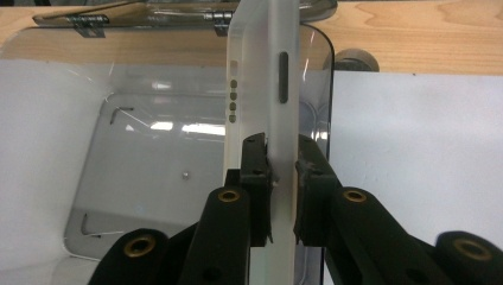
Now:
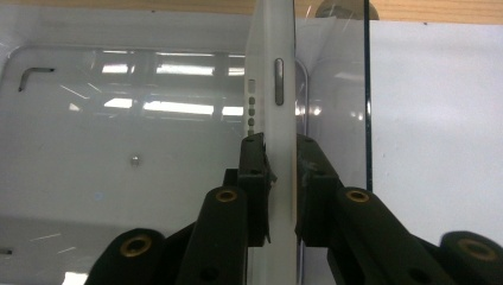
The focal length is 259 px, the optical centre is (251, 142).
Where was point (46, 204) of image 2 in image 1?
[123, 204]
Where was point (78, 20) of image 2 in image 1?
[151, 74]
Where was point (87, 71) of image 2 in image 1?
[155, 109]
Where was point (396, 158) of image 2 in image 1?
[386, 182]
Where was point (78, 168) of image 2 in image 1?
[146, 179]
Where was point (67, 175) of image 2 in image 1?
[138, 184]
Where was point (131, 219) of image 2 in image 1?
[180, 218]
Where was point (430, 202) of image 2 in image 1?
[413, 219]
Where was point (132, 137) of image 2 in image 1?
[184, 158]
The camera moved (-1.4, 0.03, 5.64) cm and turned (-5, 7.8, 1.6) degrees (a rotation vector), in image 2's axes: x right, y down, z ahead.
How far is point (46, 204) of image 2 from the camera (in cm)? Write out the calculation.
Match in image 1: (123, 204)
Lens distortion: small
Corrected for the turn = (123, 204) rotated by (5, -7.8, -1.6) degrees = (80, 189)
Shift in x = 80 - 46 = 34 px
Pixels from centre = 80 - 251 = -171 px
Depth = (focal length · move right - pixels from centre · move ahead) / shift = (259 · (-1.4) - (-171) · 5.64) / 34 = (-362.6 - (-964.44)) / 34 = 601.84 / 34 = 17.7 cm
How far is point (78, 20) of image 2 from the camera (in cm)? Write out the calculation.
Match in image 1: (151, 74)
Lens distortion: small
Corrected for the turn = (151, 74) rotated by (5, -7.8, -1.6) degrees = (102, 47)
Shift in y = 47 - 20 = 27 px
Pixels from centre = 47 - 142 = -95 px
Depth = (focal length · move down - pixels from centre · move ahead) / shift = (259 · 0.03 - (-95) · 5.64) / 27 = (7.77 - (-535.8)) / 27 = 543.57 / 27 = 20.1 cm
